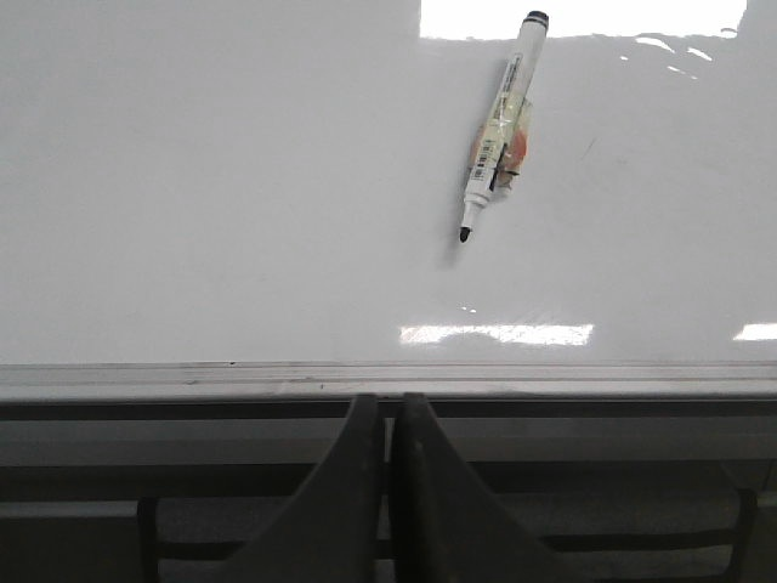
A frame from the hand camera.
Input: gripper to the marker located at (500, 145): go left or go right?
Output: Right.
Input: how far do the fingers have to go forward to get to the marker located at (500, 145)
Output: 22.8cm.
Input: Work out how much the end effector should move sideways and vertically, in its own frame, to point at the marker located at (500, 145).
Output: 6.4cm to the right and 2.0cm up.
